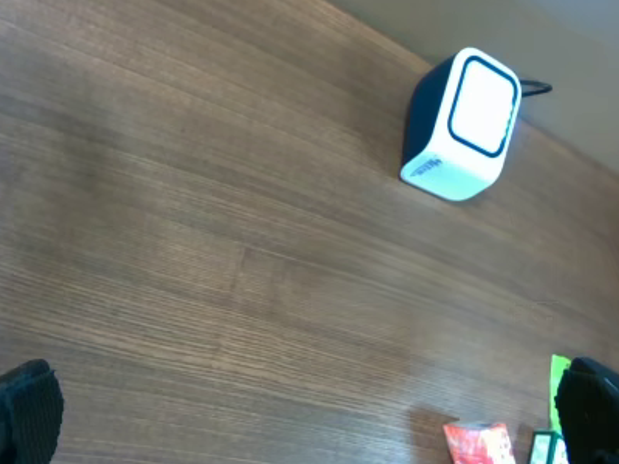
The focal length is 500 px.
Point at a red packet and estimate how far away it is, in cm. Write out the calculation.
Pixel: (482, 452)
Edges: (451, 453), (511, 453)
Size in pixels = 511 - 451 = 60 px
Physical size ≈ 4.9 cm
Distance = focal length × physical size / size in pixels = 500 × 4.9 / 60 = 40.8 cm
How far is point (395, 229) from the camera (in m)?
0.476
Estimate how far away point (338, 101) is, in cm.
48.7
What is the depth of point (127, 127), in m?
0.376
